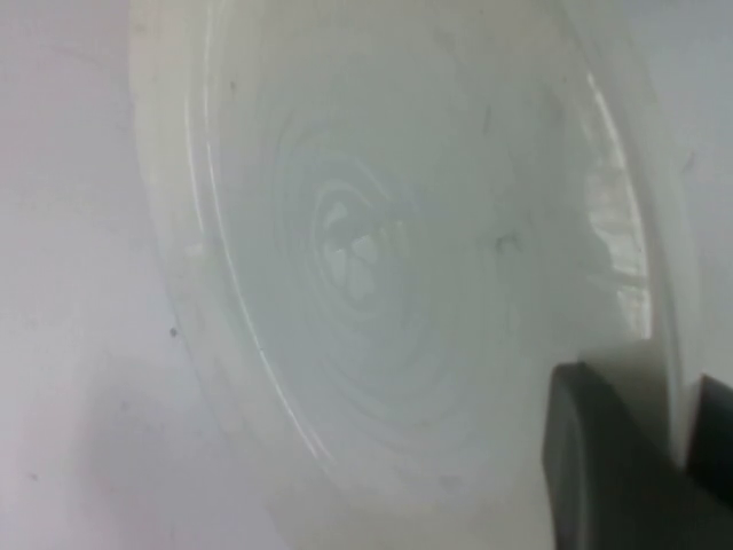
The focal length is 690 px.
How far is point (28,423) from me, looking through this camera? 0.351 m
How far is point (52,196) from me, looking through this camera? 0.327 m
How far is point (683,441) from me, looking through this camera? 0.107 m
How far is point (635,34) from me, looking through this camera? 0.174 m
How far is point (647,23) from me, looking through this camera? 0.173 m
